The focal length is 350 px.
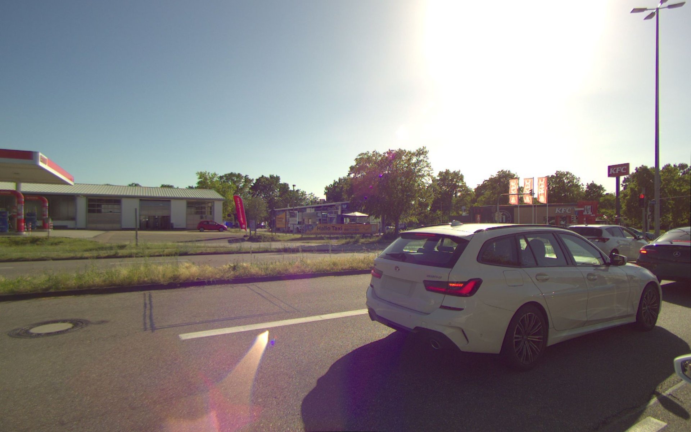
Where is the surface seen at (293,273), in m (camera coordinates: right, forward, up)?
(-1.41, 9.08, -1.36)

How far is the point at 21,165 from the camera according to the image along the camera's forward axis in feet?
92.2

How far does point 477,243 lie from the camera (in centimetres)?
363

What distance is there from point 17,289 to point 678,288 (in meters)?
13.5

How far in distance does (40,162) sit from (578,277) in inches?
1366

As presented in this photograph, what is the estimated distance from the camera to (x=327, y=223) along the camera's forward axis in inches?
1380

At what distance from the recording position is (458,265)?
341cm

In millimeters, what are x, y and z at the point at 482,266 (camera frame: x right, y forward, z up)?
(1331, 3513, -459)

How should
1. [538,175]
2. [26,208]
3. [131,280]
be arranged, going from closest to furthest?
[131,280], [26,208], [538,175]

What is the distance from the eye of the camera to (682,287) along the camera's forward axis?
26.6 ft

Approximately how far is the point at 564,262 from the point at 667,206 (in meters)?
82.2

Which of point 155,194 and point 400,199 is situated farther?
point 155,194

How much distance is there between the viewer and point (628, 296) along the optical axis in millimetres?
4812

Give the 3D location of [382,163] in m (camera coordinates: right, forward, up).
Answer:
(2.90, 30.11, 4.46)

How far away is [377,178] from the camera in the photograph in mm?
32517

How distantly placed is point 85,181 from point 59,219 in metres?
11.4

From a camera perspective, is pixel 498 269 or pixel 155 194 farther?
pixel 155 194

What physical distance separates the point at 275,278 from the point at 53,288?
427 centimetres

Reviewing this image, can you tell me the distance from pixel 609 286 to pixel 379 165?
28118mm

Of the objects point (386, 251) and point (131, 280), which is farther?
point (131, 280)

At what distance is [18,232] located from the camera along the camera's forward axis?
2786 centimetres

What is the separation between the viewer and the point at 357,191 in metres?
32.0

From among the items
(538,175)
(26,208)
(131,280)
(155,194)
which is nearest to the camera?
(131,280)
